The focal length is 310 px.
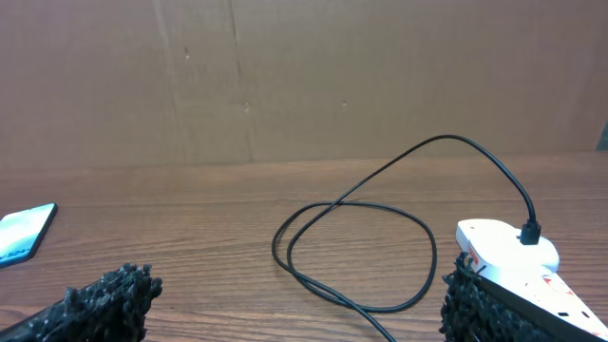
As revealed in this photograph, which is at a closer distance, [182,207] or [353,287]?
[353,287]

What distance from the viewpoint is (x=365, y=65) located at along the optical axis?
55.9 centimetres

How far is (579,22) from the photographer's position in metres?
0.500

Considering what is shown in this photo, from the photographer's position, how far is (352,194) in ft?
1.650

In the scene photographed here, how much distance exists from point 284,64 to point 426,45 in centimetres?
25.3

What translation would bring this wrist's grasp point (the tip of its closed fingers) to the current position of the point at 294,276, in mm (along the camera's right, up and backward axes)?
(-8, -87, -254)

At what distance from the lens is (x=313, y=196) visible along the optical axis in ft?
1.672

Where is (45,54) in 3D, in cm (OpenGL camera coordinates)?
(-50.7, 22.8, -60.5)

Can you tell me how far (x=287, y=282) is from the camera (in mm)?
341

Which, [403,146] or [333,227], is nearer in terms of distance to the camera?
[333,227]

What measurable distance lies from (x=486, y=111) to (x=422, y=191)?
224mm

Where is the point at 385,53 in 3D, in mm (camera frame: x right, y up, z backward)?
(149, 207, -548)

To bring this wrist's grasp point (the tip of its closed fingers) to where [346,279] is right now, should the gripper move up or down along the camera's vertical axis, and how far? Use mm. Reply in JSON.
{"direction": "down", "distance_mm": 86}

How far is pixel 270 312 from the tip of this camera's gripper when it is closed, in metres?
0.241

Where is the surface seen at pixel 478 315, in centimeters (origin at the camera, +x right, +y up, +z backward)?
(4.6, -3.8, -7.9)

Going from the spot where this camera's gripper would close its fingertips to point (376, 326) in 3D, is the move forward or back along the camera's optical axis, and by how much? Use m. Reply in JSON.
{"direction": "forward", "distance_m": 0.180}

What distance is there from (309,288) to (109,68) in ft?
1.891

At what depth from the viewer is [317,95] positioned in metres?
0.589

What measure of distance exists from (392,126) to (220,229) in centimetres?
37.5

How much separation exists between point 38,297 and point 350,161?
1.673 feet

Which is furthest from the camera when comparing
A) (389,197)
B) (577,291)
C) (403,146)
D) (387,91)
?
(403,146)

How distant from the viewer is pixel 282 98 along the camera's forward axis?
59.8cm

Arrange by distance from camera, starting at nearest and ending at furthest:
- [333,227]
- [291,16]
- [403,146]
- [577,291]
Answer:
[577,291] → [333,227] → [291,16] → [403,146]

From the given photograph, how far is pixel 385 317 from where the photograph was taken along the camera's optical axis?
29.1 centimetres

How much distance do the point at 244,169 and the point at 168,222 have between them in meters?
0.199

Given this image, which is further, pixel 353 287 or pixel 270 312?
pixel 353 287

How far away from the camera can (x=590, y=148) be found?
58.2cm
